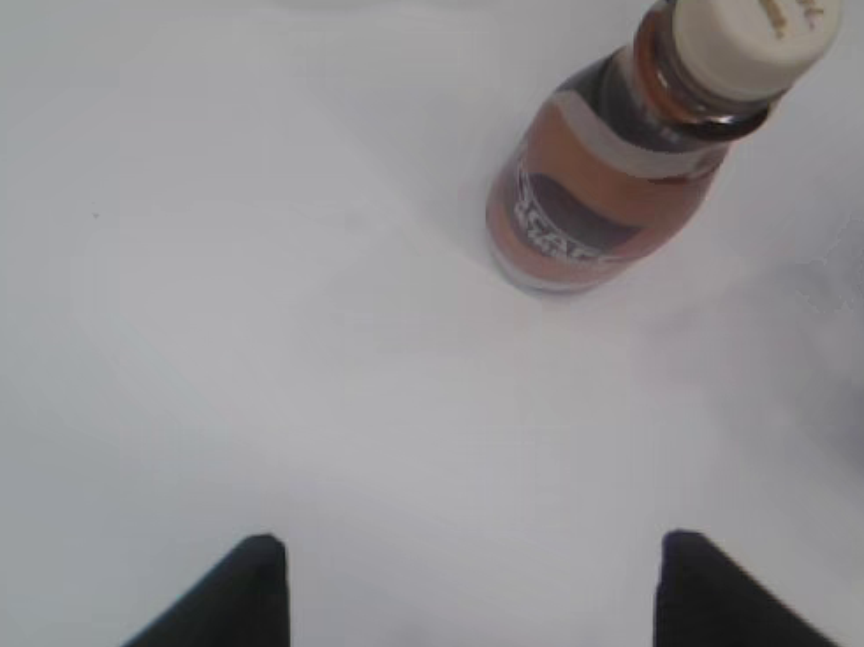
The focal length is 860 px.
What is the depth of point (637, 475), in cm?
32.2
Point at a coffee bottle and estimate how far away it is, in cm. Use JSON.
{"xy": [644, 145], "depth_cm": 21.3}
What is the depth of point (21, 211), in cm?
29.5
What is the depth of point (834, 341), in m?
0.344
